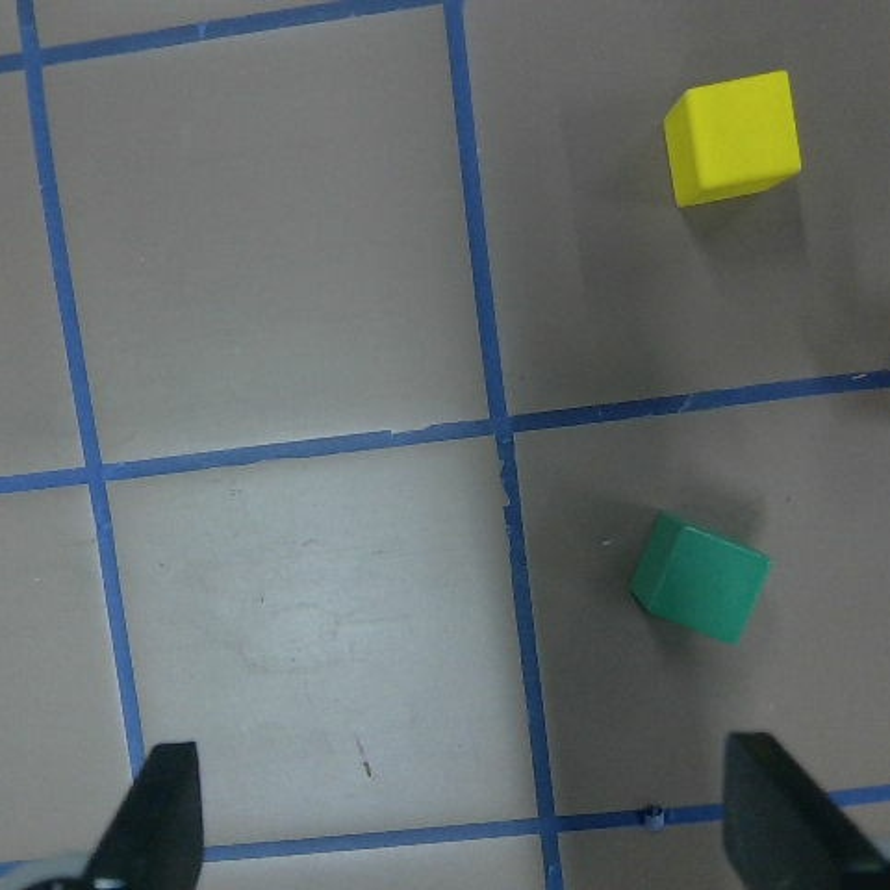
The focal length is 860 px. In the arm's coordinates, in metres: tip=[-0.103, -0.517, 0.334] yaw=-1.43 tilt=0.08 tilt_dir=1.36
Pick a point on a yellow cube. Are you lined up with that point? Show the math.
Yellow cube: pixel (731, 139)
Where the gripper would land: (454, 502)
Gap right in the picture: about 0.136 m
Gap up in the picture: about 0.187 m
Picture right, in the arm's axes = (cos(yaw), sin(yaw)) = (cos(-1.43), sin(-1.43)) = (0.140, -0.990)
Picture up, in the arm's axes = (-sin(yaw), cos(yaw)) = (0.990, 0.140)
Move = gap right * picture right + gap up * picture up = 0.136 * (0.140, -0.990) + 0.187 * (0.990, 0.140) = (0.204, -0.108) m
Goal = tip + move = (-0.103, -0.517) + (0.204, -0.108) = (0.101, -0.625) m
Length of the move = sqrt(0.204^2 + (-0.108)^2) = 0.231 m
Lined up (within 0.02 m)? 0.231 >= 0.02, so no
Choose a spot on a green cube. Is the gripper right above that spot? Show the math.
Green cube: pixel (699, 579)
Where the gripper would land: (454, 502)
Gap right in the picture: about 0.127 m
Gap up in the picture: about -0.034 m
Picture right, in the arm's axes = (cos(yaw), sin(yaw)) = (cos(-1.43), sin(-1.43)) = (0.140, -0.990)
Picture up, in the arm's axes = (-sin(yaw), cos(yaw)) = (0.990, 0.140)
Move = gap right * picture right + gap up * picture up = 0.127 * (0.140, -0.990) + (-0.034) * (0.990, 0.140) = (-0.016, -0.130) m
Goal = tip + move = (-0.103, -0.517) + (-0.016, -0.130) = (-0.119, -0.647) m
Length of the move = sqrt((-0.016)^2 + (-0.130)^2) = 0.131 m
Lined up (within 0.02 m)? 0.131 >= 0.02, so no
